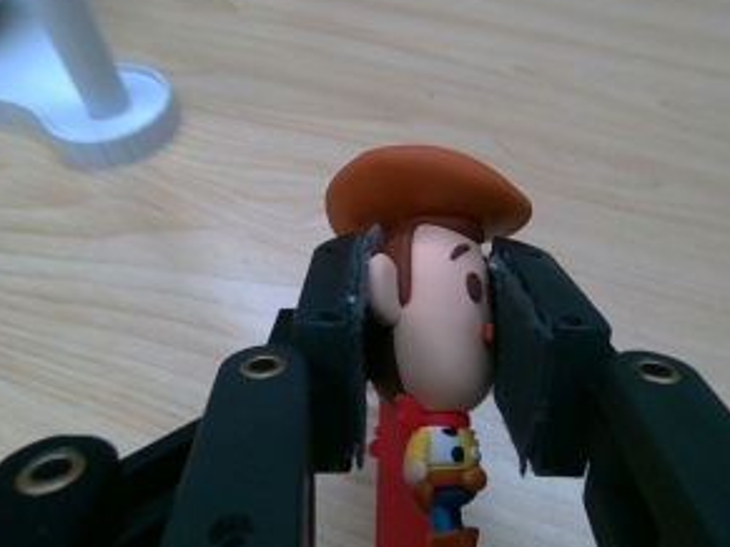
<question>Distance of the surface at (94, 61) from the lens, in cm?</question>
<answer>23.2 centimeters.</answer>
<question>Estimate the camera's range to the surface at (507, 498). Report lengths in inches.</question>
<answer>6.5 inches.</answer>
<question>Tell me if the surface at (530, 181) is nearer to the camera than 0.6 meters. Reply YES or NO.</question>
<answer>YES.</answer>
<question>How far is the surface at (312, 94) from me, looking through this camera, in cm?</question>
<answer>28.0 centimeters.</answer>
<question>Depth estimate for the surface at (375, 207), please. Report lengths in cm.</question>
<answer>10.5 centimeters.</answer>
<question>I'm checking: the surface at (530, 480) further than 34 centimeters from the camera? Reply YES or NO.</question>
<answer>NO.</answer>
